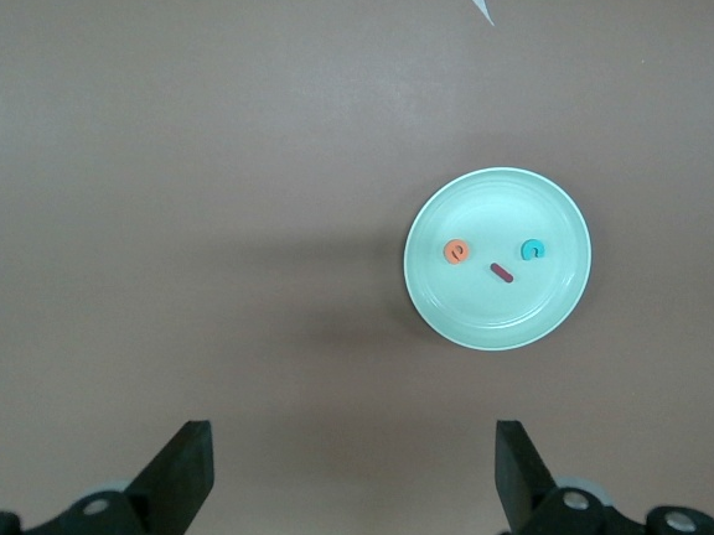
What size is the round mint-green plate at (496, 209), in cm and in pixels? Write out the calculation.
Real span ≈ 19.6 cm
Edge pixels: (404, 258), (590, 258)
Span in pixels = 590 − 404 = 186 px
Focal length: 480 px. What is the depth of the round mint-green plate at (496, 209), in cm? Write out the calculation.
Depth = focal length × real span ÷ span in pixels = 480 × 19.6 ÷ 186 = 50.6 cm
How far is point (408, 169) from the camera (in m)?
0.51
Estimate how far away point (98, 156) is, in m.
0.50
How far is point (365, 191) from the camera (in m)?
0.51
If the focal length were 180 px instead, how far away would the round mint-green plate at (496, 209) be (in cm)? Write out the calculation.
Depth = focal length × real span ÷ span in pixels = 180 × 19.6 ÷ 186 = 19.0 cm
